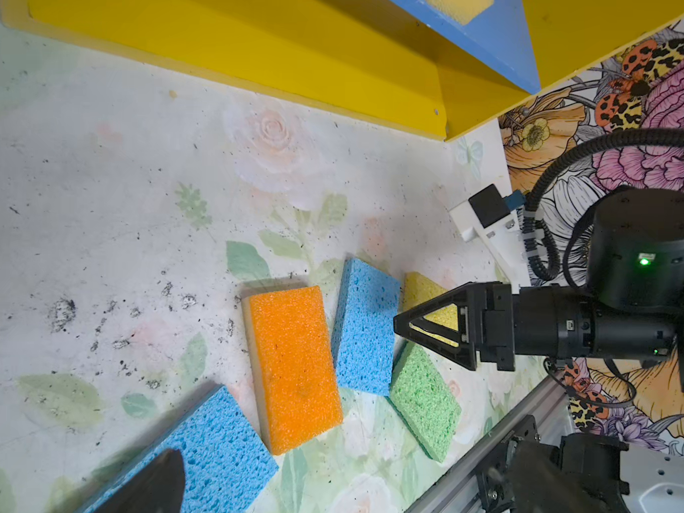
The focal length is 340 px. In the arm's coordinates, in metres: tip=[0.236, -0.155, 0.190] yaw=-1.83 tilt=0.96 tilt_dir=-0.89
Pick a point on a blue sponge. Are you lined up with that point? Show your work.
Blue sponge: pixel (362, 335)
Where the gripper would land, going straight down: (172, 413)
Offset right in the image ≈ 0.166 m
Offset up in the image ≈ 0.057 m
Image right, in the arm's axes = (cos(yaw), sin(yaw)) = (cos(-1.83), sin(-1.83)) = (-0.256, -0.967)
Image up, in the arm's axes = (-sin(yaw), cos(yaw)) = (0.967, -0.256)
Move = offset right × image right + offset up × image up = 0.166 × (-0.256, -0.967) + 0.057 × (0.967, -0.256) = (0.013, -0.175) m
Target = tip + move = (0.236, -0.155) + (0.013, -0.175) = (0.249, -0.330) m
Distance to move = √(0.013² + (-0.175)²) = 0.175 m
Lined up (within 0.02 m)? 0.175 ≥ 0.02, so no
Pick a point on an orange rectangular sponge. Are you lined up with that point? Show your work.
Orange rectangular sponge: pixel (286, 327)
Where the gripper would land, going straight down: (172, 413)
Offset right in the image ≈ 0.075 m
Offset up in the image ≈ 0.058 m
Image right, in the arm's axes = (cos(yaw), sin(yaw)) = (cos(-1.83), sin(-1.83)) = (-0.256, -0.967)
Image up, in the arm's axes = (-sin(yaw), cos(yaw)) = (0.967, -0.256)
Move = offset right × image right + offset up × image up = 0.075 × (-0.256, -0.967) + 0.058 × (0.967, -0.256) = (0.037, -0.087) m
Target = tip + move = (0.236, -0.155) + (0.037, -0.087) = (0.273, -0.242) m
Distance to move = √(0.037² + (-0.087)²) = 0.095 m
Lined up (within 0.02 m)? 0.095 ≥ 0.02, so no
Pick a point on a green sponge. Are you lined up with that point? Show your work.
Green sponge: pixel (426, 404)
Where the gripper would land, going straight down: (172, 413)
Offset right in the image ≈ 0.262 m
Offset up in the image ≈ -0.009 m (measured in the arm's xy plane; from this camera angle, the point appears above the landing spot)
Image right, in the arm's axes = (cos(yaw), sin(yaw)) = (cos(-1.83), sin(-1.83)) = (-0.256, -0.967)
Image up, in the arm's axes = (-sin(yaw), cos(yaw)) = (0.967, -0.256)
Move = offset right × image right + offset up × image up = 0.262 × (-0.256, -0.967) + (-0.009) × (0.967, -0.256) = (-0.076, -0.251) m
Target = tip + move = (0.236, -0.155) + (-0.076, -0.251) = (0.160, -0.406) m
Distance to move = √((-0.076)² + (-0.251)²) = 0.262 m
Lined up (within 0.02 m)? 0.262 ≥ 0.02, so no
